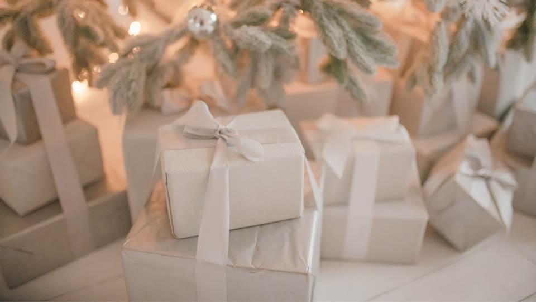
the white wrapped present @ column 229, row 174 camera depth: 4 feet
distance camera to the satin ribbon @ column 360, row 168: 4 feet
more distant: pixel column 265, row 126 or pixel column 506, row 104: Pixel column 506, row 104
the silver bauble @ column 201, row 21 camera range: 4 feet
